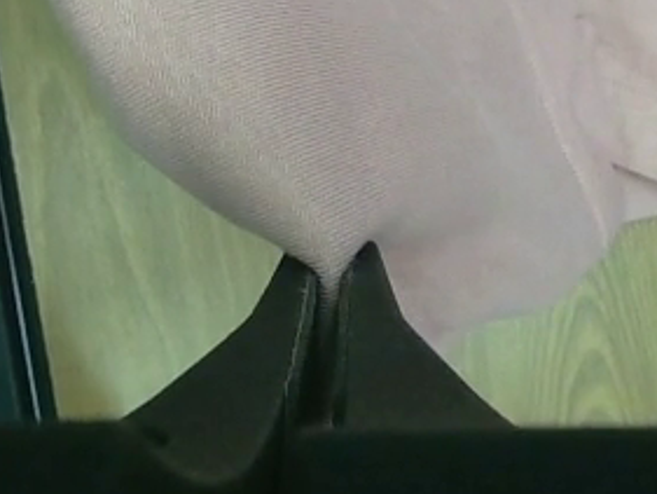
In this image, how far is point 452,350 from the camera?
0.328m

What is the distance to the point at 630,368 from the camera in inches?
13.10

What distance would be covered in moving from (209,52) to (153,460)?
9.6 centimetres

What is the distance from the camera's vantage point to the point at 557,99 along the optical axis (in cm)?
29.1

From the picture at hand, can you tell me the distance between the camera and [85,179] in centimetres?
31.1

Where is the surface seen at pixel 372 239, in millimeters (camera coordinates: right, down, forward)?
(7, -1, 150)

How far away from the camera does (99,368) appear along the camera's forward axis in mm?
328

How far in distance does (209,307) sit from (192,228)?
0.029 metres

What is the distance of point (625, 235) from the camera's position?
32.0 centimetres

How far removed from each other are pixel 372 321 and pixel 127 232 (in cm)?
22.1

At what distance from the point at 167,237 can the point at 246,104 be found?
0.621ft

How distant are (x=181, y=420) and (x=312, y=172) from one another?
2.52 inches

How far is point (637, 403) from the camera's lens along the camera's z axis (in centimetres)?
33.6

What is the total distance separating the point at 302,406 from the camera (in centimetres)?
8.6

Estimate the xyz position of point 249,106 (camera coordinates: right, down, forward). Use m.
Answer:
(-0.011, -0.021, 0.133)

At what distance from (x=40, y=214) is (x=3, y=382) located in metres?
0.061

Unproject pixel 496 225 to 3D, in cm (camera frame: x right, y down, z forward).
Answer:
(3.8, -0.5, 20.6)

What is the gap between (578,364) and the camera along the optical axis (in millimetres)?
332
